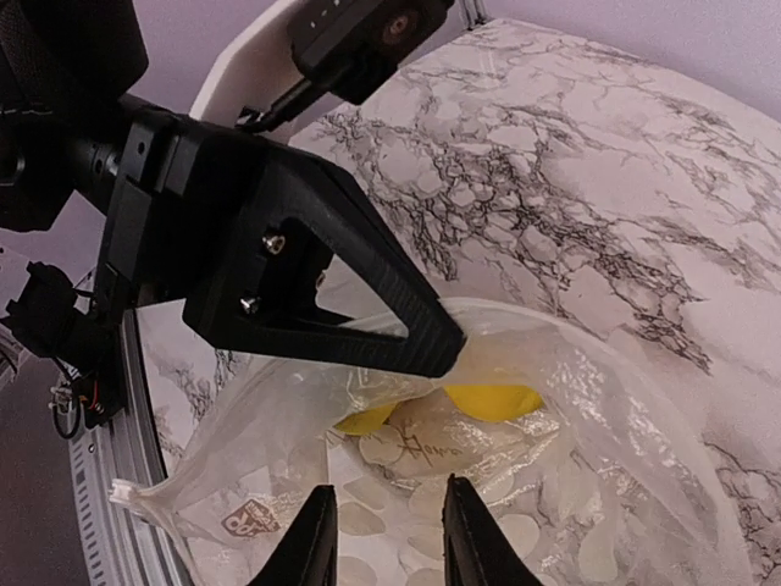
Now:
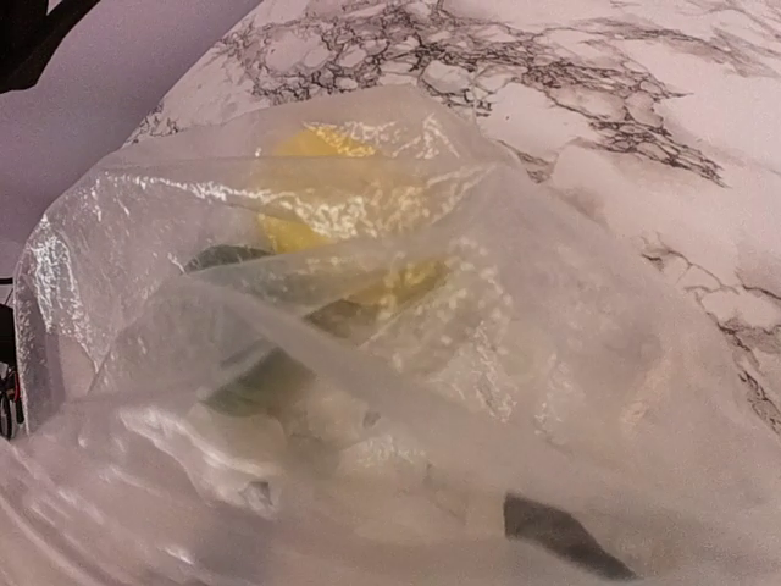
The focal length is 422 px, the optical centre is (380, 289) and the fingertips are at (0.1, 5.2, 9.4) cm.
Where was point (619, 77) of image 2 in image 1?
[661, 277]
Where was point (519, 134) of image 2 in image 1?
[585, 312]
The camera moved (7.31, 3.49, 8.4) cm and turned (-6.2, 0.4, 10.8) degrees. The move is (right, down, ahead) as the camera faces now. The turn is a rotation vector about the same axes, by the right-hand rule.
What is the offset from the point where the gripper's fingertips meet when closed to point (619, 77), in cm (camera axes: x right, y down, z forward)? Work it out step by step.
Same point in image 1: (661, 277)
Lens distortion: too large to triangulate
Depth by eye ≈ 17.6 cm
Right of the camera ≈ 12.4 cm
Down from the camera ≈ -11.1 cm
Offset = (right, down, depth) − fingertips = (12.4, -11.1, 17.6) − (0.1, 5.2, 9.4) = (12.3, -16.3, 8.2) cm
Between the fingers? no
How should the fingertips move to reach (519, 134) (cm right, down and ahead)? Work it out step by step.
Same point in image 1: (585, 312)
Lens distortion: too large to triangulate
Depth by eye ≈ 18.8 cm
Right of the camera ≈ 6.7 cm
Down from the camera ≈ -7.5 cm
Offset = (right, down, depth) − fingertips = (6.7, -7.5, 18.8) − (0.1, 5.2, 9.4) = (6.6, -12.7, 9.4) cm
Between the fingers? no
